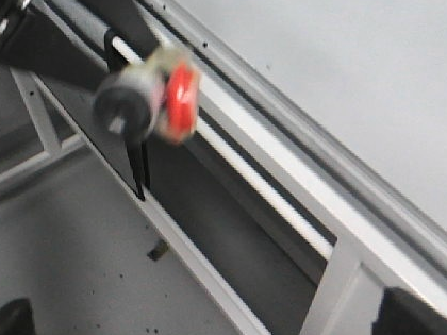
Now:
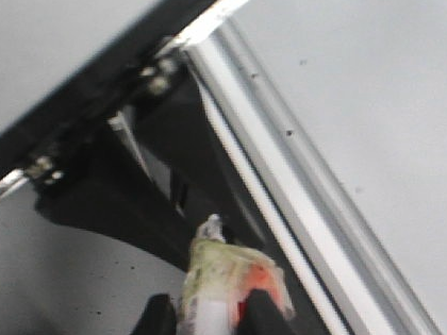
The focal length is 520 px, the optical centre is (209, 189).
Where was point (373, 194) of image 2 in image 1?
[278, 64]
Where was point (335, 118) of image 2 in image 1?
[232, 11]
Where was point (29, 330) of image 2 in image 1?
out of view
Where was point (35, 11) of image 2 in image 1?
out of view
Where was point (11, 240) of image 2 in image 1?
out of view
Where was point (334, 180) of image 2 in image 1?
[248, 70]
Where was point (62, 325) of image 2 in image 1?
out of view
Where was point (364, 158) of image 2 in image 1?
[263, 35]
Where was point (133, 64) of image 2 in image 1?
out of view
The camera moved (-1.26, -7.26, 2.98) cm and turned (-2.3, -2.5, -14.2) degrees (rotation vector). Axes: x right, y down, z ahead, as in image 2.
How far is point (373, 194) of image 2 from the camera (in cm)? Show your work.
Same point in image 1: (278, 64)
Lens distortion: small
With the camera's turn undone = (278, 64) rotated by (2.3, 2.5, 14.2) degrees = (334, 65)
Disparity in y = 65 - 194 = -129 px
Pixels from centre = 65 - 189 = -124 px
Depth = (focal length * move down - pixels from centre * move ahead) / disparity = (520 * (-7.26) - (-124) * 2.98) / (-129) = (-3775.2 - (-369.52)) / (-129) = -3405.68 / (-129) = 26.4 cm
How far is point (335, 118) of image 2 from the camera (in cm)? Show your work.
Same point in image 1: (232, 11)
Lens distortion: small
With the camera's turn undone = (232, 11) rotated by (2.3, 2.5, 14.2) degrees = (302, 1)
Disparity in y = 1 - 118 = -117 px
Pixels from centre = 1 - 189 = -188 px
Depth = (focal length * move down - pixels from centre * move ahead) / disparity = (520 * (-7.26) - (-188) * 2.98) / (-117) = (-3775.2 - (-560.24)) / (-117) = -3214.96 / (-117) = 27.5 cm
